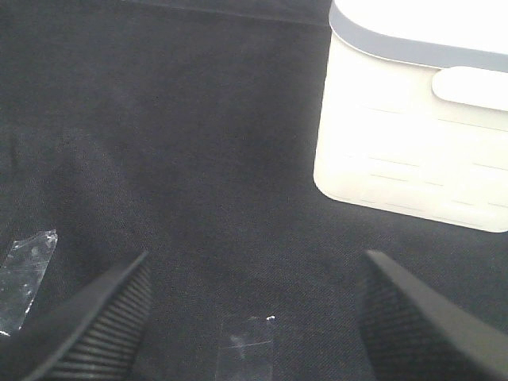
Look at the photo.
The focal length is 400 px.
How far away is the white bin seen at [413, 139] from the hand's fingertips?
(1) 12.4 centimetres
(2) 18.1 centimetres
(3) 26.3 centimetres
3
